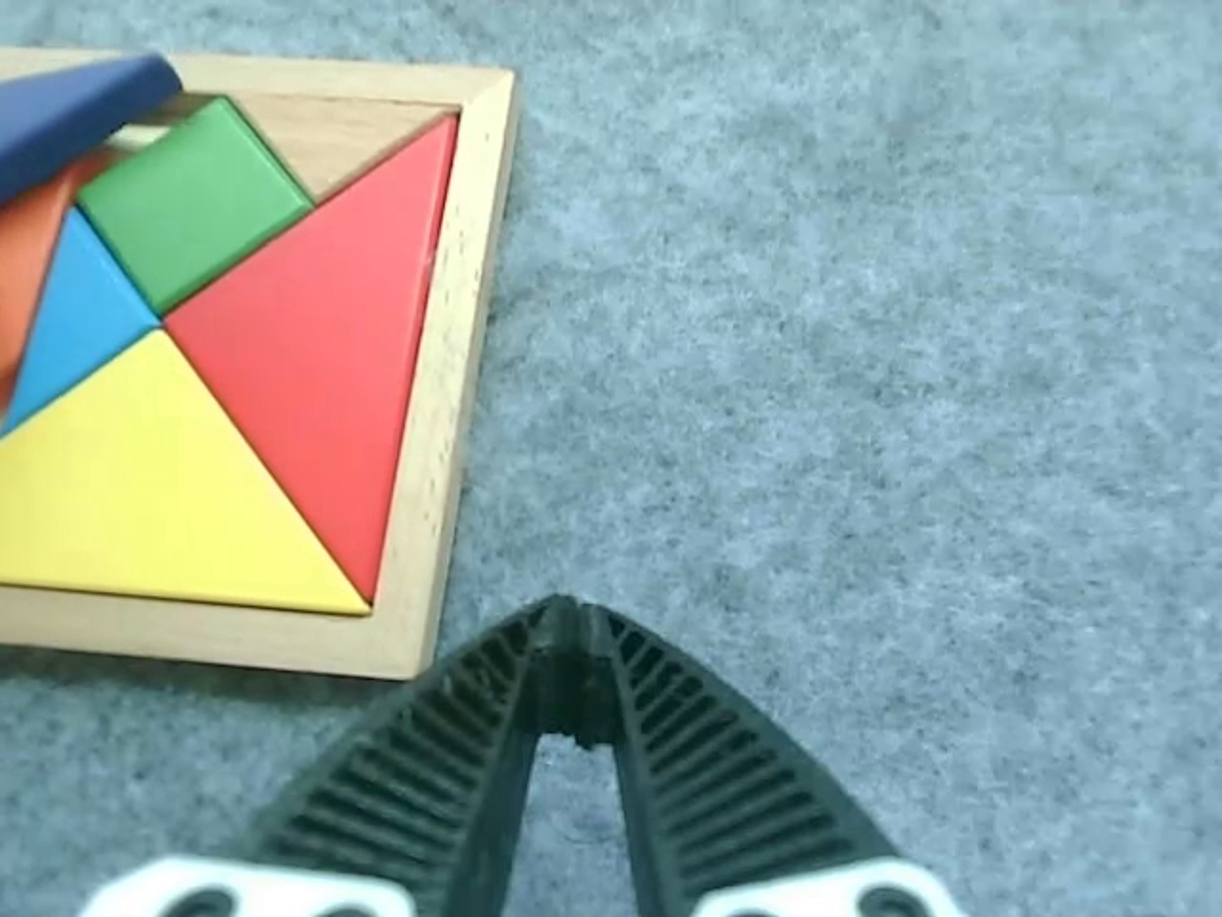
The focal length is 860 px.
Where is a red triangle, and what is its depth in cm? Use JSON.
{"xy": [302, 339], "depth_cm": 15.6}
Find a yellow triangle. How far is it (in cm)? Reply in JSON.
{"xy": [134, 488], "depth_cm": 14.9}
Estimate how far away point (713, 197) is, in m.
0.172
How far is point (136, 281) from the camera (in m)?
0.160
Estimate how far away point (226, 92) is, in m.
0.173
